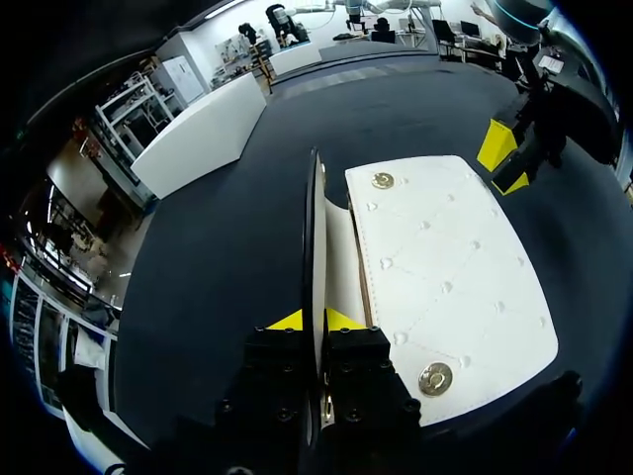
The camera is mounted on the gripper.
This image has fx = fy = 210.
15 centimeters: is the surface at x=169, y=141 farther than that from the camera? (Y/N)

Y

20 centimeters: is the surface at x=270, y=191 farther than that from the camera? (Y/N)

Y

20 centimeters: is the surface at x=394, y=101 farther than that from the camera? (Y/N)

Y

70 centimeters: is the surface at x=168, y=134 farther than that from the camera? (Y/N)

N

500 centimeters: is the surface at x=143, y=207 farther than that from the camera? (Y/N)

N

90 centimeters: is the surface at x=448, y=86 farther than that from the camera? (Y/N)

N

